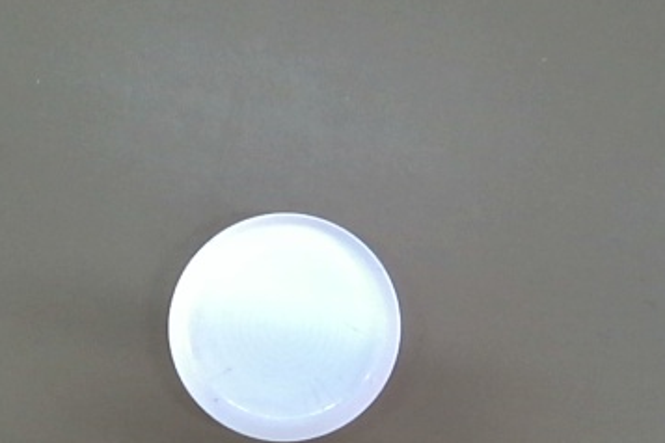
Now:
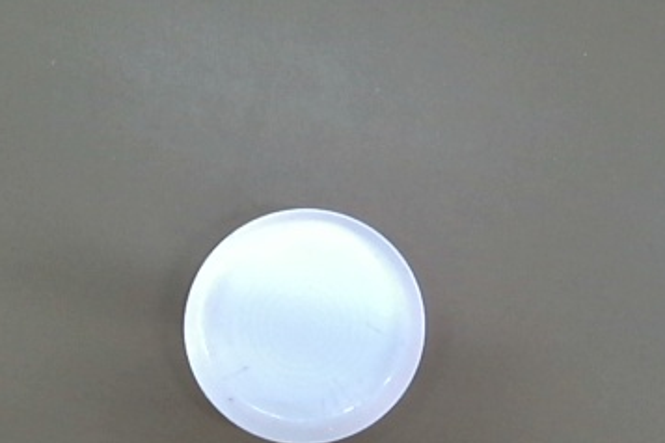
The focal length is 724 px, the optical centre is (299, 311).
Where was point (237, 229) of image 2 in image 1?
[217, 234]
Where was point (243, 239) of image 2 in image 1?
[223, 243]
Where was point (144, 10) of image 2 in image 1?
[123, 29]
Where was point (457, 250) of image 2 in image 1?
[429, 249]
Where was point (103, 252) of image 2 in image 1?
[89, 260]
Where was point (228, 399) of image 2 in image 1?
[213, 399]
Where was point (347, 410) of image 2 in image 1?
[328, 407]
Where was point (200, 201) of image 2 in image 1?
[181, 209]
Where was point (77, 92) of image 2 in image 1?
[61, 108]
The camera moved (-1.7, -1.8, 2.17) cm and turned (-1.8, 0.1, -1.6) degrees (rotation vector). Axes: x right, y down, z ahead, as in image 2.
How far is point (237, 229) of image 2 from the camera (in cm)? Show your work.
In image 1: (217, 234)
Lens distortion: small
Corrected for the turn = (217, 234) rotated by (1.8, -0.1, 1.6) degrees = (218, 209)
Parallax in y = 209 − 229 = -20 px
Pixels from centre = 209 − 311 = -102 px
Depth = (focal length × move down − pixels from centre × move ahead) ÷ parallax = (724 × (-1.8) − (-102) × 2.17) ÷ (-20) = (-1303.2 − (-221.34)) ÷ (-20) = -1081.86 ÷ (-20) = 54.1 cm
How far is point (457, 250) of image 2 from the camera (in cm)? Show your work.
In image 1: (429, 249)
Lens distortion: small
Corrected for the turn = (429, 249) rotated by (1.8, -0.1, 1.6) degrees = (430, 230)
Parallax in x = 430 − 457 = -27 px
Pixels from centre = 430 − 299 = 131 px
Depth = (focal length × move right − pixels from centre × move ahead) ÷ parallax = (724 × (-1.7) − 131 × 2.17) ÷ (-27) = (-1230.8 − 284.27) ÷ (-27) = -1515.07 ÷ (-27) = 56.1 cm
